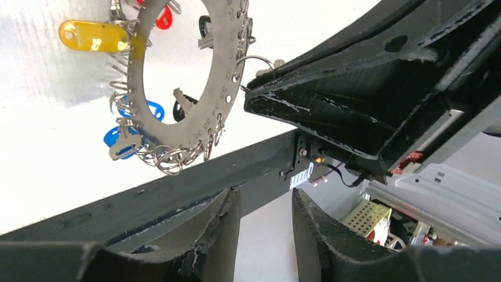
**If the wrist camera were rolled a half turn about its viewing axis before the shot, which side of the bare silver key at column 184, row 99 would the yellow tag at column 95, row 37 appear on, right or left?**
right

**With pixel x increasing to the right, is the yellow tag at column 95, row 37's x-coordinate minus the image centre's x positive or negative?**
negative

